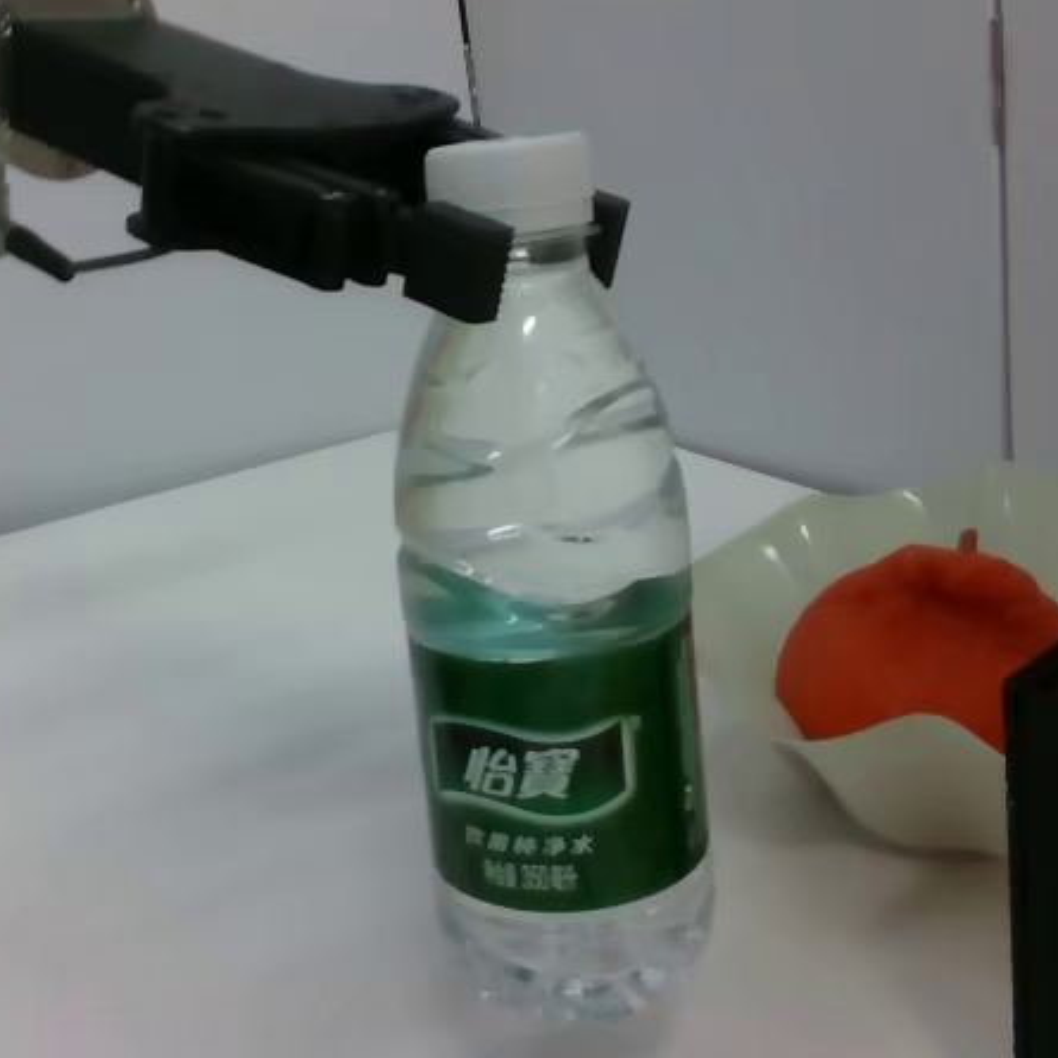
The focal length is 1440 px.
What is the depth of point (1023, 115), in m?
0.549
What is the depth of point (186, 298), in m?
0.869
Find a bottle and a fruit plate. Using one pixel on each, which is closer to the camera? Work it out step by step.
Bottle: pixel (540, 493), depth ≈ 28.6 cm
Fruit plate: pixel (916, 778), depth ≈ 36.9 cm
Comparison: 28.6 < 36.9
Closer: bottle
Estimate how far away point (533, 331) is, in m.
0.285
